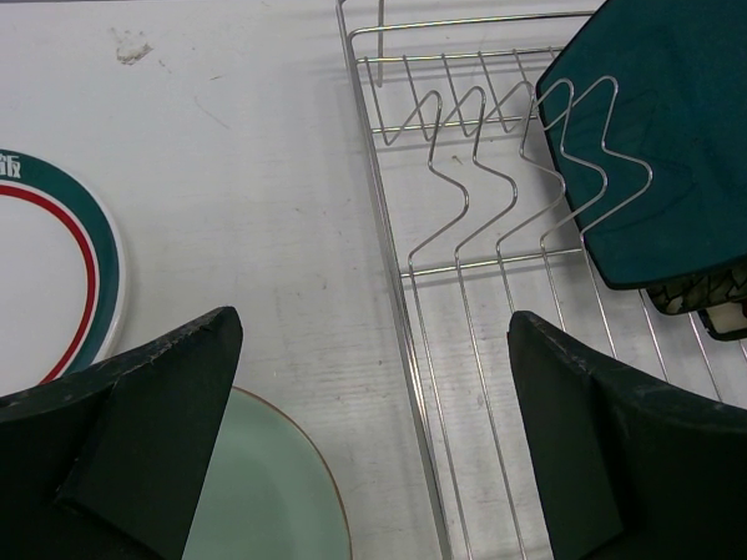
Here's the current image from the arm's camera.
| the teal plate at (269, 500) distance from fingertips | 18.6 centimeters |
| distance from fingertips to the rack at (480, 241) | 21.8 centimeters |
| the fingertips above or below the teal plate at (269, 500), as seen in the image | above |
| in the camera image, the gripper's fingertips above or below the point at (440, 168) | below |
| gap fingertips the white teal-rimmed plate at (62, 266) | 25.6 centimeters |
